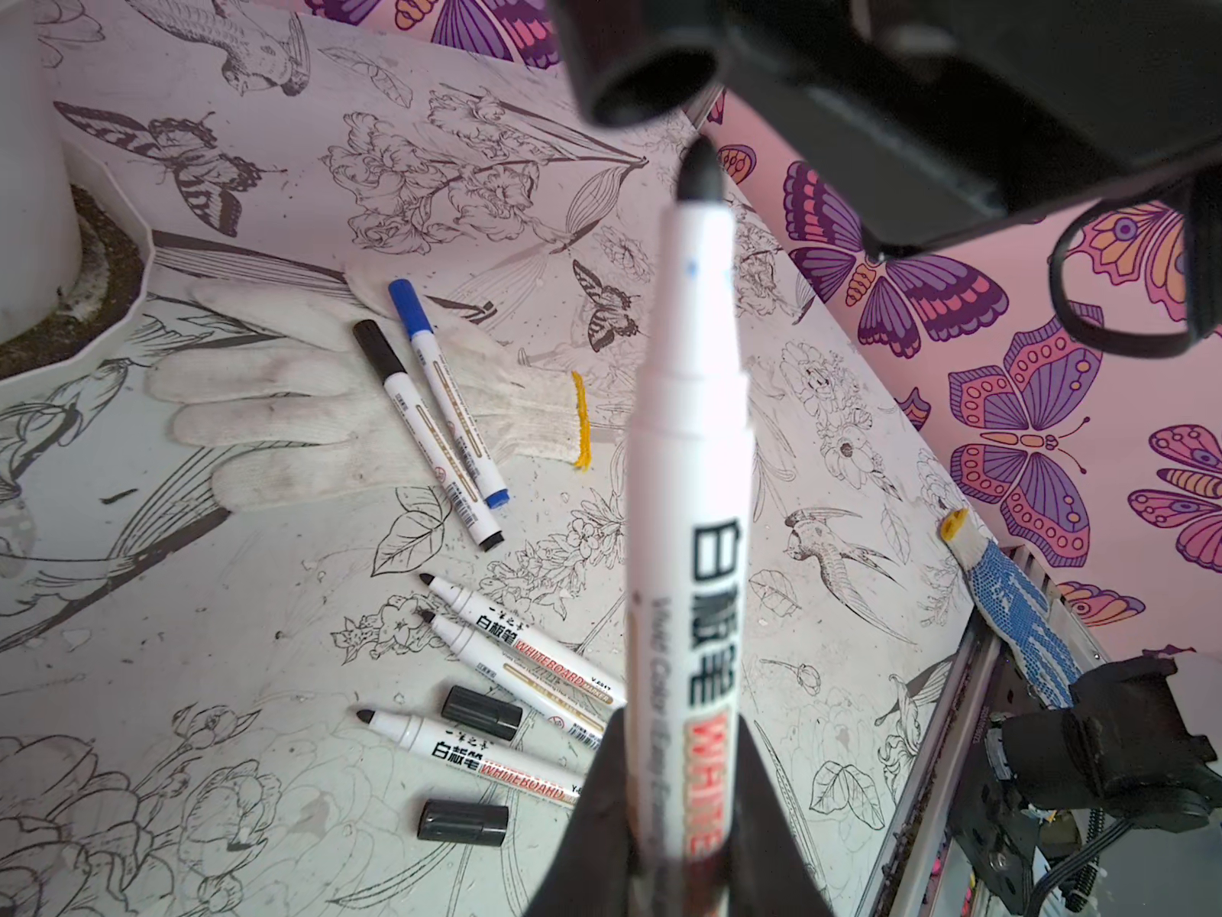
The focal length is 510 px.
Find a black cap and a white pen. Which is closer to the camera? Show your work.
Black cap: pixel (457, 823), depth ~ 21.3 cm
White pen: pixel (457, 485), depth ~ 27.5 cm
Comparison: 21.3 < 27.5
Answer: black cap
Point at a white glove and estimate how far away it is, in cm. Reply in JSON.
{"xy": [294, 390], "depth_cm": 25.8}
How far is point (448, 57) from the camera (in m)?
0.48
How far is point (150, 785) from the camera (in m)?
0.18
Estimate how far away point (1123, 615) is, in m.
0.62
